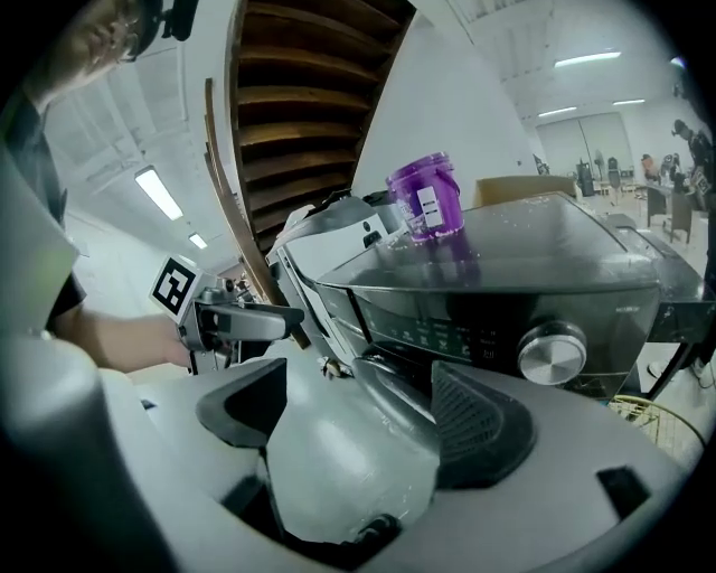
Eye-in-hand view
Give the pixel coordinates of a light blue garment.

I can't spot any light blue garment.

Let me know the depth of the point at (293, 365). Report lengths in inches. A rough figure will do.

Its depth is about 61 inches.

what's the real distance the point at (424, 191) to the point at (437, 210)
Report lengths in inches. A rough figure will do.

Roughly 2 inches in a straight line.

